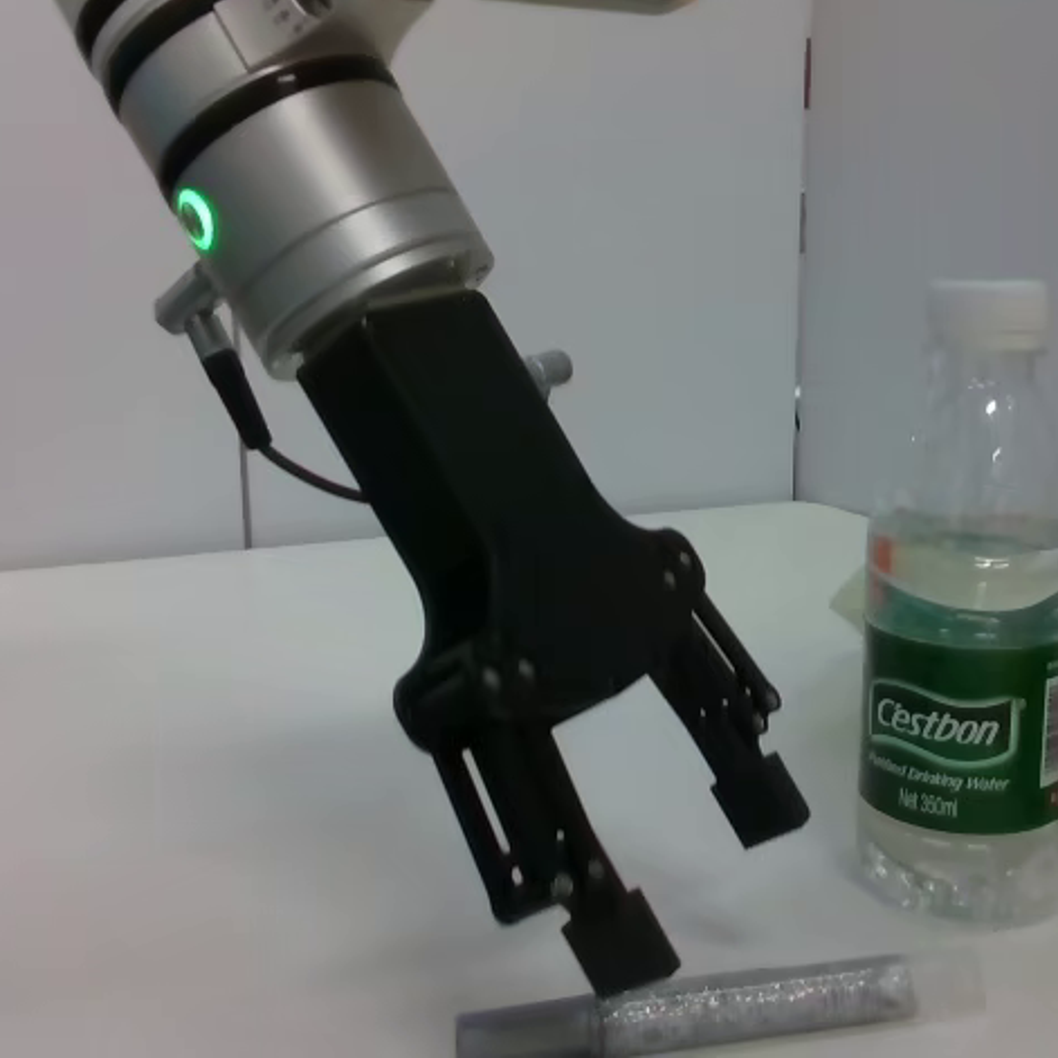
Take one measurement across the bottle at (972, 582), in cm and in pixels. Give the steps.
Actual size ≈ 17.3 cm
Endpoints: (960, 918), (983, 283)
Apparent size = √((983 - 960)² + (918 - 283)²) = 635 px
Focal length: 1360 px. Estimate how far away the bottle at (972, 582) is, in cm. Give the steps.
Depth = focal length × actual size / apparent size = 1360 × 17.3 / 635 = 37.1 cm
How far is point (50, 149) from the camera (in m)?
0.749
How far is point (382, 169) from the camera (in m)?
0.293
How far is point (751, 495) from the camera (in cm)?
100.8
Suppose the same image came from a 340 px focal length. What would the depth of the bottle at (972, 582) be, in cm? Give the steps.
Depth = focal length × actual size / apparent size = 340 × 17.3 / 635 = 9.3 cm
